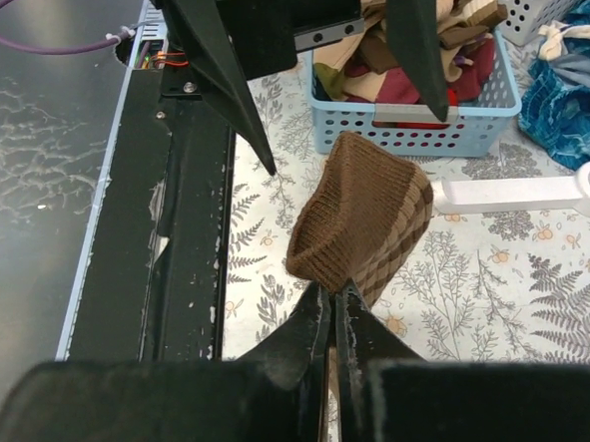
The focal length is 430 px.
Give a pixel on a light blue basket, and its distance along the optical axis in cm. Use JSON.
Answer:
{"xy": [409, 132], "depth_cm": 43.7}

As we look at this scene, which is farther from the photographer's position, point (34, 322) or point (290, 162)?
point (290, 162)

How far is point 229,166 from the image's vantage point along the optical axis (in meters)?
0.479

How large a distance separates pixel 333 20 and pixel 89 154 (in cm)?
33.5

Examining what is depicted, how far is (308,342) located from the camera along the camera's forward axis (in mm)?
88

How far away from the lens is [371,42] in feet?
1.468

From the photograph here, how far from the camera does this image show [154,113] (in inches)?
20.24

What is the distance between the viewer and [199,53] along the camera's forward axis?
0.737ft

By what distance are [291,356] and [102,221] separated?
406 mm

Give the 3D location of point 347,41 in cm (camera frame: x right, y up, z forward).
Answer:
(5.4, 18.1, 43.7)

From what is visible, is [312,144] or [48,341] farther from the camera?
[312,144]

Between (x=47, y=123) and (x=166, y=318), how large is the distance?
28.3cm

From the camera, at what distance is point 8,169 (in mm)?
480

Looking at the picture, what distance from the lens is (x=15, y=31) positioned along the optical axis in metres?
0.599

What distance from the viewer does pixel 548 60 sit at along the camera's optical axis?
0.465 m

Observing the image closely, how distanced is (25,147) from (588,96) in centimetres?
62.5

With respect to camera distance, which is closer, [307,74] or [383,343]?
[383,343]

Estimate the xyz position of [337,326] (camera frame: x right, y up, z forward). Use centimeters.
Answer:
(1.0, -2.5, 10.1)
